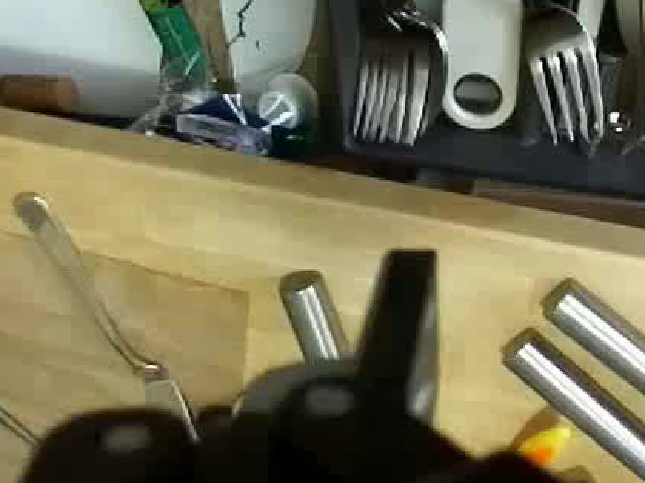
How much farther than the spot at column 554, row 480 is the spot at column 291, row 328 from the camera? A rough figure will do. 49 cm
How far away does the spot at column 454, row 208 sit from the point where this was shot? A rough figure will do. 53 cm
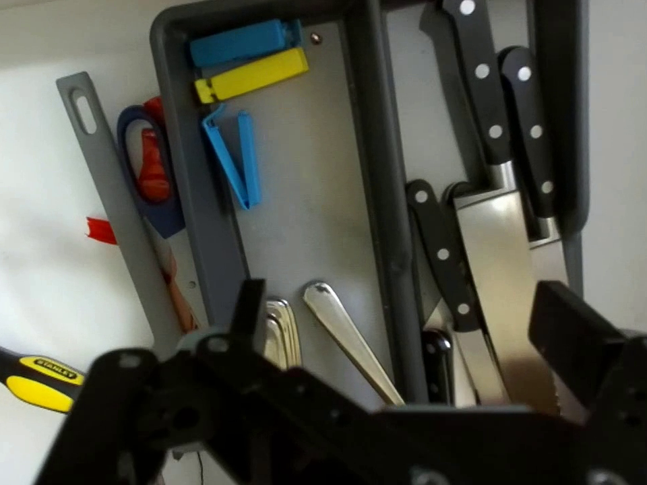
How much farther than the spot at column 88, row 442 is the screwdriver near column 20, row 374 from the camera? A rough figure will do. 23 cm
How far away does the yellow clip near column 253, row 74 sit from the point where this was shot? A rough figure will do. 28 cm
